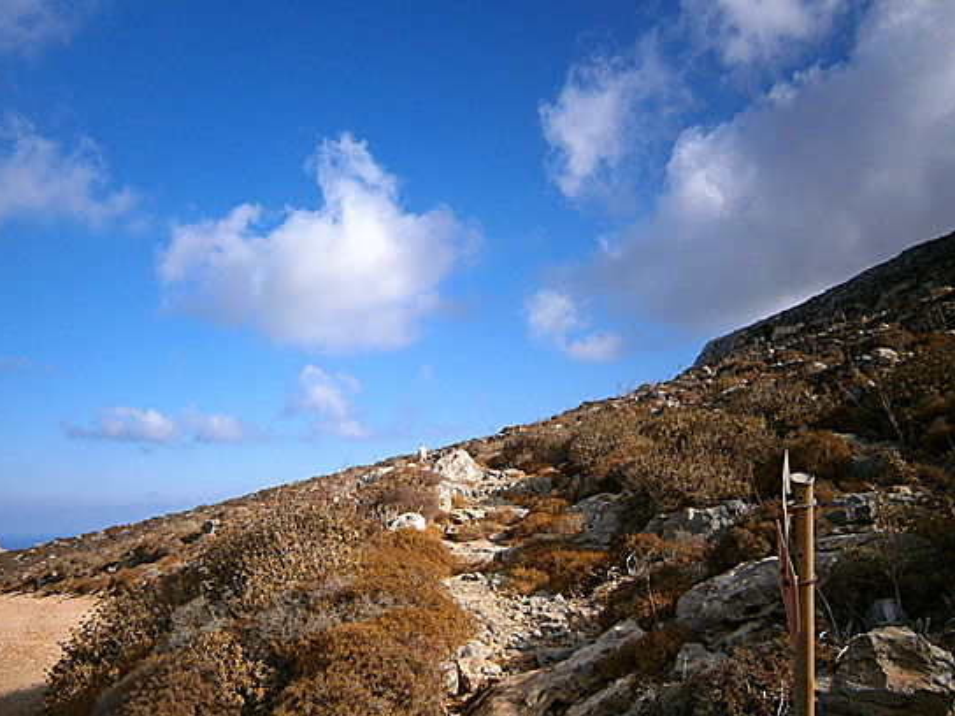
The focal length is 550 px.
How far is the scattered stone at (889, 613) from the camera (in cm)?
482.8
